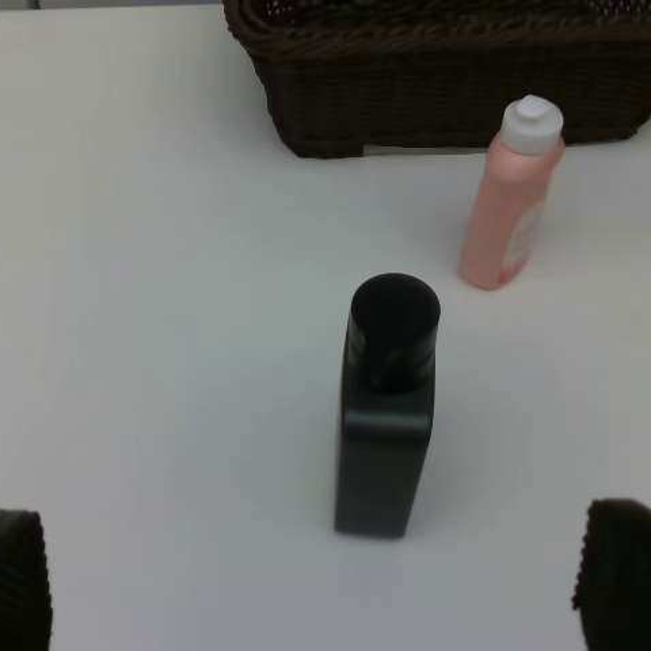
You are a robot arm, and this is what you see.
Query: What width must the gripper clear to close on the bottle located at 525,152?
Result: To grasp the bottle located at 525,152, the gripper must open about 3.1 centimeters.
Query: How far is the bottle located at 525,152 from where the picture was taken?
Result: The camera is separated from the bottle located at 525,152 by 38.4 centimeters.
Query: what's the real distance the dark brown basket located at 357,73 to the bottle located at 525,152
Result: The dark brown basket located at 357,73 and the bottle located at 525,152 are 12.8 centimeters apart.
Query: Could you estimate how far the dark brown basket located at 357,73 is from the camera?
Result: The dark brown basket located at 357,73 appears at a camera distance of 47.0 centimeters.
